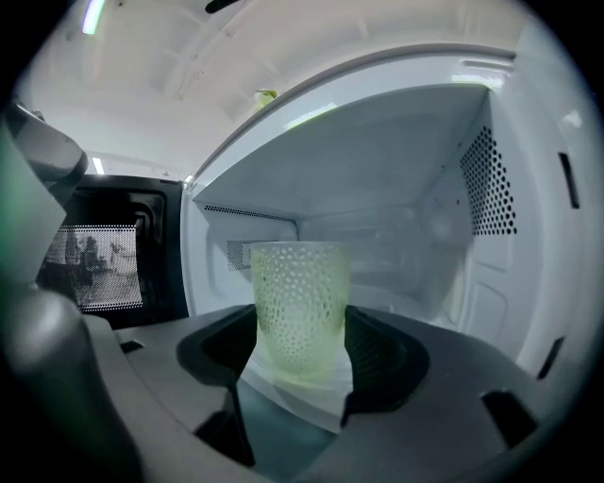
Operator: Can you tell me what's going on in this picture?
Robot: A robotic gripper is holding a pale green, dotted cup in front of an open microwave with a white interior.
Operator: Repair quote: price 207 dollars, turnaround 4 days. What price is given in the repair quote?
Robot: The price given is 207 dollars.
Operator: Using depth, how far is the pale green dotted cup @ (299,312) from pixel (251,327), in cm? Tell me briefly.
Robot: The Euclidean distance from the pale green dotted cup @ (299,312) to pixel (251,327) measures 3.5 cm.
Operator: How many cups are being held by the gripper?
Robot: There is one cup in the gripper.
